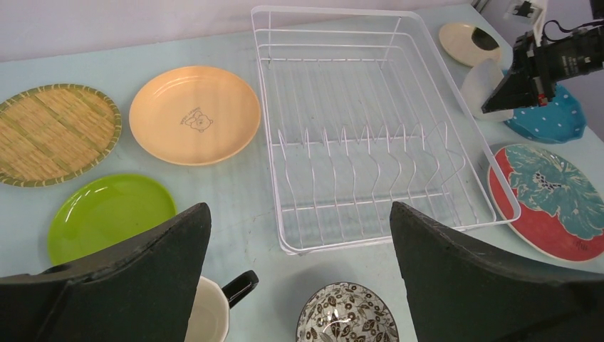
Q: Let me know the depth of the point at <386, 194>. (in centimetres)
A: ~49.5 centimetres
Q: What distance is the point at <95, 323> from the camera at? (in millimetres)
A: ~67 millimetres
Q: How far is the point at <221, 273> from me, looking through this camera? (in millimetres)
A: ~400 millimetres
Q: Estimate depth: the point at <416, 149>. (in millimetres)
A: ~550 millimetres
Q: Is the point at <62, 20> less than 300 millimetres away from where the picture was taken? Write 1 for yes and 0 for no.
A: 0
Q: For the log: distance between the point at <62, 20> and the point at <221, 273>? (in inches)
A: ~18.8 inches
